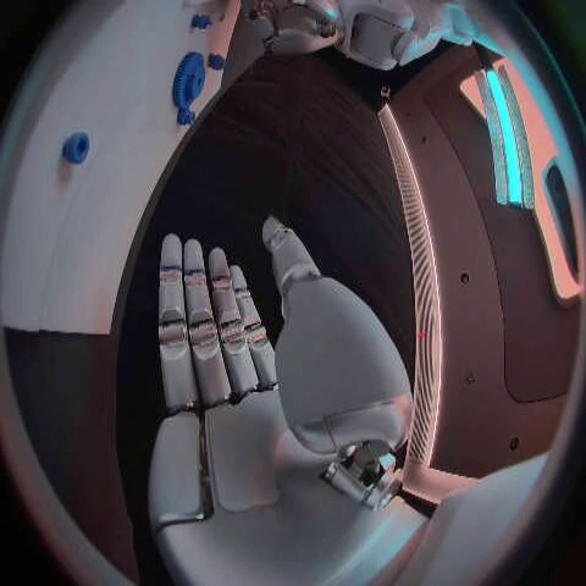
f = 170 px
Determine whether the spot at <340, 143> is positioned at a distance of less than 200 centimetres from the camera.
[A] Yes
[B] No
[A] Yes
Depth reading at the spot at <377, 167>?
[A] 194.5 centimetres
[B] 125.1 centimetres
[B] 125.1 centimetres
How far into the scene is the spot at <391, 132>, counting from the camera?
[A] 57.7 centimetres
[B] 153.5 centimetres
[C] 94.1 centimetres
[B] 153.5 centimetres
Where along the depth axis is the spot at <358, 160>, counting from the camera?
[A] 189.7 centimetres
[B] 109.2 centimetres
[B] 109.2 centimetres
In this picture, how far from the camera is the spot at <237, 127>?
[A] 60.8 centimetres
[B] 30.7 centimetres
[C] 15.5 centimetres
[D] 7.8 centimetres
[A] 60.8 centimetres
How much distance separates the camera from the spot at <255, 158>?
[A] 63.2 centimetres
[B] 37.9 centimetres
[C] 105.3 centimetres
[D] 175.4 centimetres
[A] 63.2 centimetres
